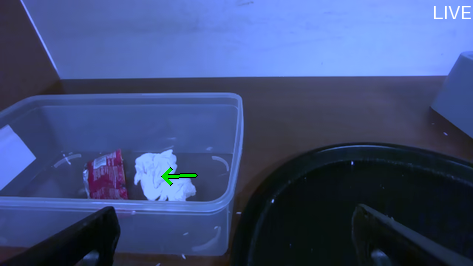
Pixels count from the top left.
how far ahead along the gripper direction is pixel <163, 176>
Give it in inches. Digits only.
7.3

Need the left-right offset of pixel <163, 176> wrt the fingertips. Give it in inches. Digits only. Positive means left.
3.8

